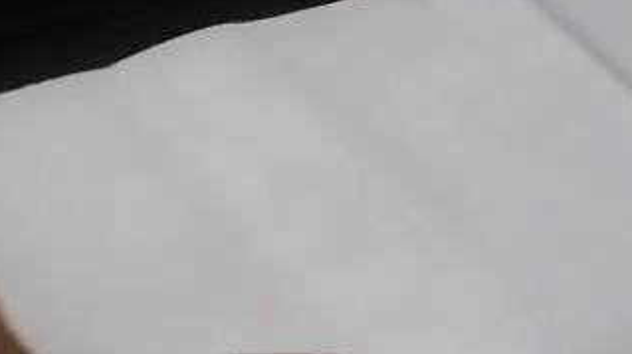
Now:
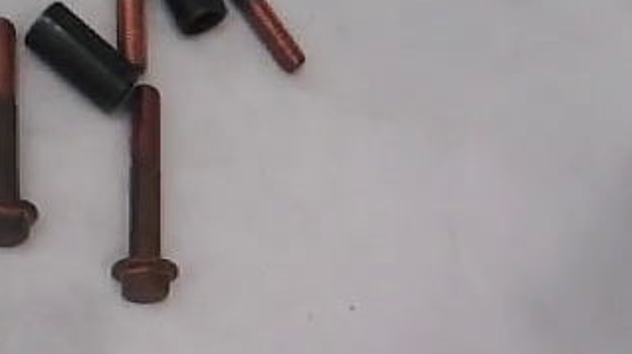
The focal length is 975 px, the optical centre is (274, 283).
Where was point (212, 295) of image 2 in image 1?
out of view
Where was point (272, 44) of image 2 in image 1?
out of view
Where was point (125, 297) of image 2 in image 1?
out of view
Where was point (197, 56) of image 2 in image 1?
out of view
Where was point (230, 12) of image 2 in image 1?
out of view
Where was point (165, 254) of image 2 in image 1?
out of view
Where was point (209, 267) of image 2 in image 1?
out of view
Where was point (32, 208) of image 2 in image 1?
out of view
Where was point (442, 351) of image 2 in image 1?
out of view
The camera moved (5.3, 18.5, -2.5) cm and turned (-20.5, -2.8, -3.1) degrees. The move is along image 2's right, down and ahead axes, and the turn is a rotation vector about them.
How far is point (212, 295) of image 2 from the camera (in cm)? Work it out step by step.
In image 1: out of view, so can't triangulate
Depth ≈ 30.6 cm
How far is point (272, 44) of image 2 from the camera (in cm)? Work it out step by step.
In image 1: out of view, so can't triangulate
Depth ≈ 33.6 cm
